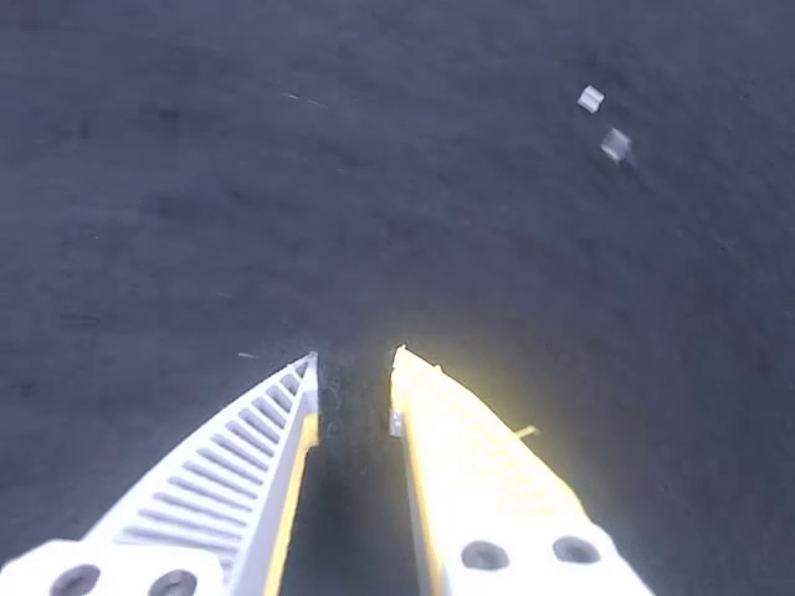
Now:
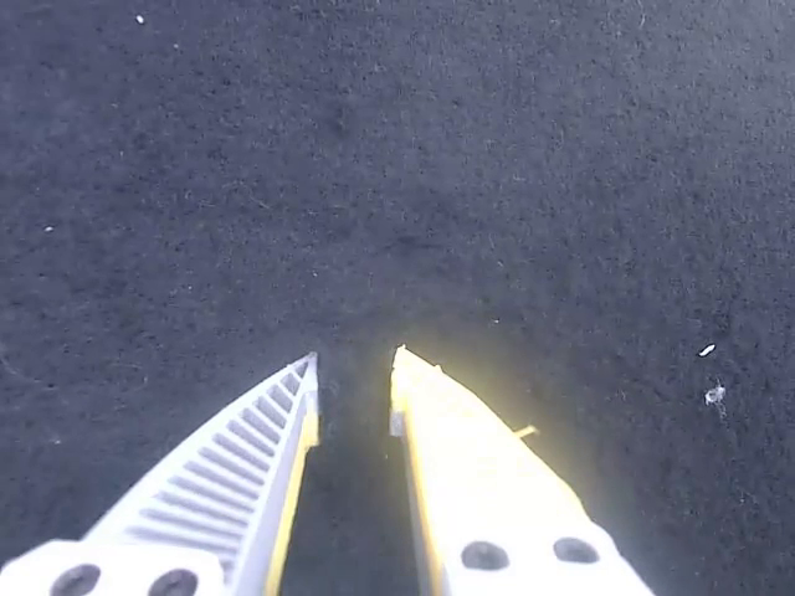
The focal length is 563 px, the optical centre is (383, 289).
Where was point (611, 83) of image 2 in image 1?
out of view
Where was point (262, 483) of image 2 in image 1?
on the gripper
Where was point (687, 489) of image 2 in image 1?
[620, 266]
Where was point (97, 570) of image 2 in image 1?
on the gripper
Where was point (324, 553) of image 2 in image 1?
hidden
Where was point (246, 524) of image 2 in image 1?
on the gripper
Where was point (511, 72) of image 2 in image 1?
out of view
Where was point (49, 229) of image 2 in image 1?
out of view
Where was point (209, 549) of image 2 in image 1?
on the gripper
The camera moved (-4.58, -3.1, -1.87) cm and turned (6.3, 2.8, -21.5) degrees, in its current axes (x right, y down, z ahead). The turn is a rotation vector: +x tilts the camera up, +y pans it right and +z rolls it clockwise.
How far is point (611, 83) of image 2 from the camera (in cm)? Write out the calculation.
In image 1: out of view, so can't triangulate
Estimated depth ~ 20.5 cm
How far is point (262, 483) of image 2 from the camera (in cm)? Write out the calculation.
In image 1: it moves with the camera, so can't triangulate
Estimated depth ~ 9.0 cm
